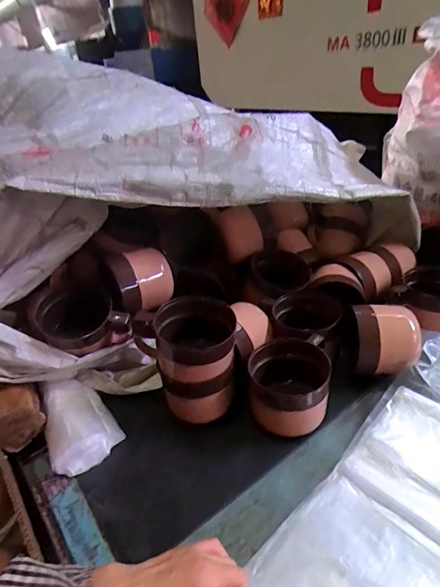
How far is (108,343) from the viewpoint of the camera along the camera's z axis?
60.6 cm

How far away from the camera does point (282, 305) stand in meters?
0.660

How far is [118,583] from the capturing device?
344 mm

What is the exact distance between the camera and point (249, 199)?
1.949ft

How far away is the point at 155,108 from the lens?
0.850 metres

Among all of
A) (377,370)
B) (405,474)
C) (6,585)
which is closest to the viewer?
(6,585)

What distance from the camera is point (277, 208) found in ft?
2.512

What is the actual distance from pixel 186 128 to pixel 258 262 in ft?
0.870

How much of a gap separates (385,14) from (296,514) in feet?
5.349

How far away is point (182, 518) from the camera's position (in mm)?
456

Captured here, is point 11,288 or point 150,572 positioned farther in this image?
point 11,288

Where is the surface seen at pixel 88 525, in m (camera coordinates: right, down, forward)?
(-0.155, 0.274, 0.460)

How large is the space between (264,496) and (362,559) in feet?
0.392

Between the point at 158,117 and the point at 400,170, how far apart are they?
21.02 inches

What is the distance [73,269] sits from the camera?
605 mm

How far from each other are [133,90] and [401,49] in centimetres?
114.4

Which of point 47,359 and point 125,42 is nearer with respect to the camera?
point 47,359

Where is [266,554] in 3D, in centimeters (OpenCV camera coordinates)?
(5.0, 27.9, 41.7)

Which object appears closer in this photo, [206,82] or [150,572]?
[150,572]

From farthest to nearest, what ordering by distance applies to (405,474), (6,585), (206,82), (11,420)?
(206,82) → (11,420) → (405,474) → (6,585)

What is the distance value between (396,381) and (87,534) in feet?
1.466

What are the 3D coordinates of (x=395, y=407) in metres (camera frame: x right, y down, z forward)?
(0.239, 0.156, 0.532)

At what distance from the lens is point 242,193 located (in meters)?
0.577
